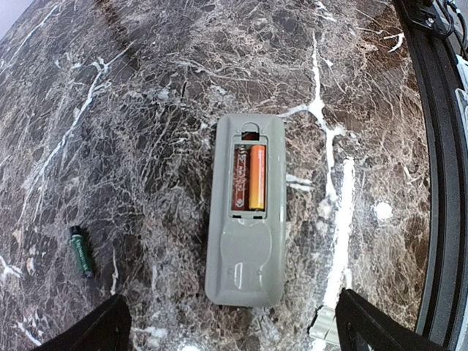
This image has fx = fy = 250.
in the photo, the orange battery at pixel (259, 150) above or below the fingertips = above
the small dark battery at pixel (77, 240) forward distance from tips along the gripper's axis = 7.1 centimetres
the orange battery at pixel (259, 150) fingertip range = 10.4 centimetres
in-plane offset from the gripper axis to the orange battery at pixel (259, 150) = 1.8 centimetres to the right, 3.6 centimetres up
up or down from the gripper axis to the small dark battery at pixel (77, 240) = down
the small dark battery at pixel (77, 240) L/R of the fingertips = left
